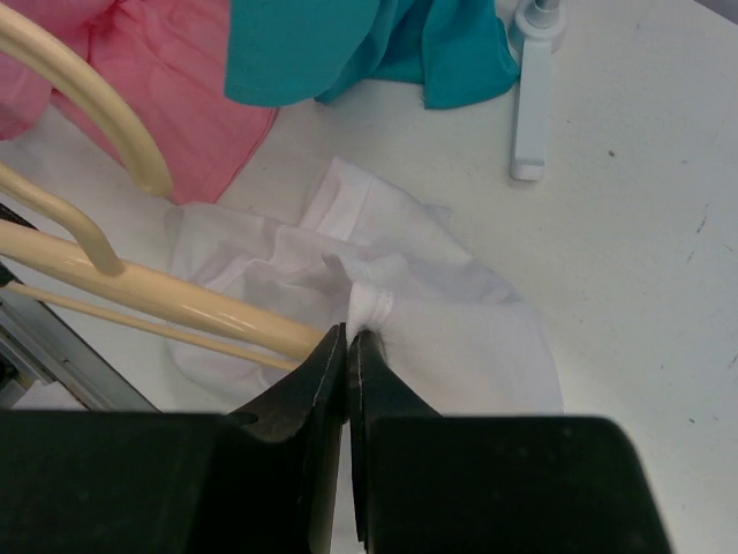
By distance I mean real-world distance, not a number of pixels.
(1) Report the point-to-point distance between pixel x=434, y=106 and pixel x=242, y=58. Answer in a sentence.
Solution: My estimate is 27.5cm.
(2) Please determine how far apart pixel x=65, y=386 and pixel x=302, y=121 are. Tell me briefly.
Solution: About 35.6cm.
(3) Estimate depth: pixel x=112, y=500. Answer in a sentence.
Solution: It's about 3.0cm away.
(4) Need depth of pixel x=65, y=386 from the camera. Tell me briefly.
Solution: Roughly 43.3cm from the viewpoint.
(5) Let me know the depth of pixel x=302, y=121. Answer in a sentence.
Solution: I'd estimate 48.2cm.
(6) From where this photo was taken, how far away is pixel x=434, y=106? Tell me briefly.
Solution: 47.4cm from the camera.
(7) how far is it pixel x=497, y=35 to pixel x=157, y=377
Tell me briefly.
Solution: Roughly 48.2cm.
